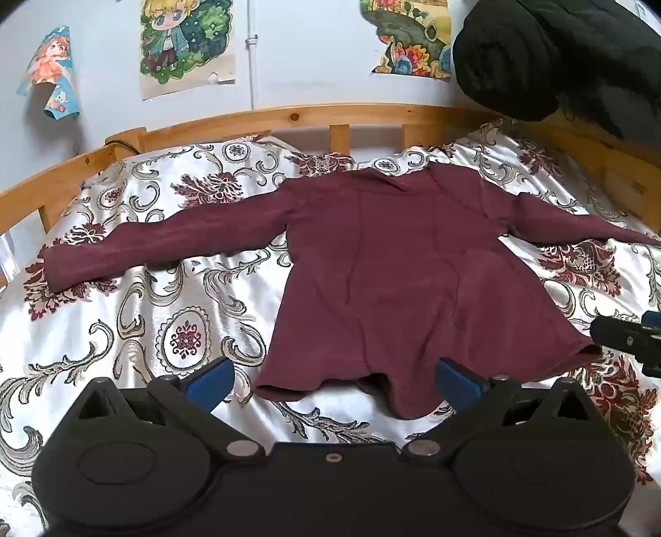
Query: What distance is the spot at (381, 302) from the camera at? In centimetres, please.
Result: 32.8 cm or so.
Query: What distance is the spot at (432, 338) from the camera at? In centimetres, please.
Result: 27.3 cm or so.
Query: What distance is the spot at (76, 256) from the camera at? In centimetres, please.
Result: 26.9 cm or so.
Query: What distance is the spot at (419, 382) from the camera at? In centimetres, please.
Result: 23.8 cm or so.
